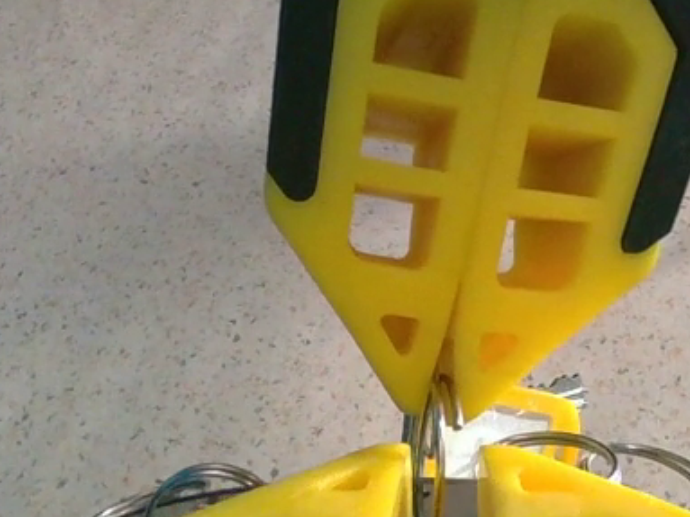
Point (624, 42) appears at a camera distance of 7.7 cm.
The photo places point (355, 260) at a depth of 8.8 cm.
Looking through the camera, point (465, 380) is about 9.5 cm away.
Between point (87, 463) and point (671, 47), the greater distance from the camera belongs to point (87, 463).
In this image, the depth of point (663, 426) is roughly 28.7 cm.
Measured in 3D, the distance from point (624, 42) to point (62, 343) is 33.7 cm.
Measured in 3D, the distance from point (465, 380) to point (355, 260) is 2.3 cm.
The estimated depth of point (62, 343) from the camera is 36.1 cm.
